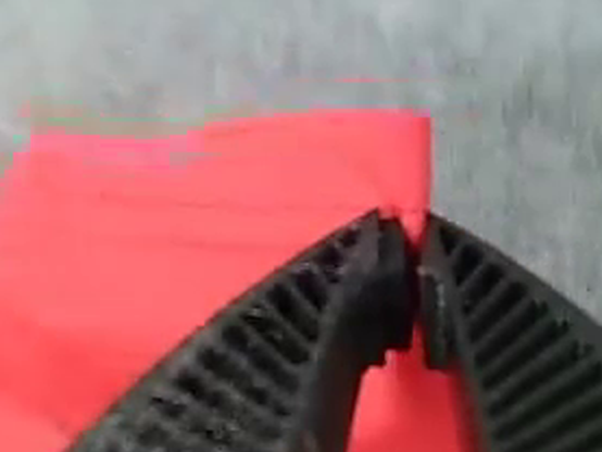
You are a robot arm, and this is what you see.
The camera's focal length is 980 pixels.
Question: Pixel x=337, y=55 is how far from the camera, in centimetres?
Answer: 33 centimetres or so.

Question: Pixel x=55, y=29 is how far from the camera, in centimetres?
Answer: 36 centimetres or so.

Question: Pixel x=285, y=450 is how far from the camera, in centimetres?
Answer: 10 centimetres or so.

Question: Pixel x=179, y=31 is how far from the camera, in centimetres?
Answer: 34 centimetres or so.

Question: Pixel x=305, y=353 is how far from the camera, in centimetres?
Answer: 11 centimetres or so.

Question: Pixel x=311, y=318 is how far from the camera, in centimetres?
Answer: 12 centimetres or so.

